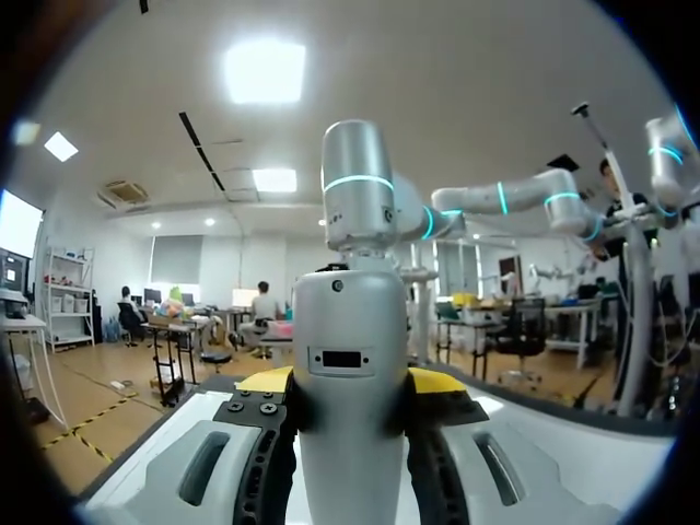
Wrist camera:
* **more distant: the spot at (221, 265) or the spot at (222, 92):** The spot at (221, 265).
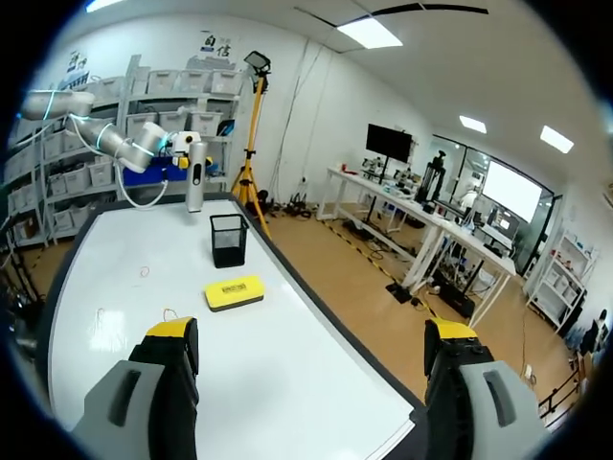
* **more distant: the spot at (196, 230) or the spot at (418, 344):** The spot at (418, 344).
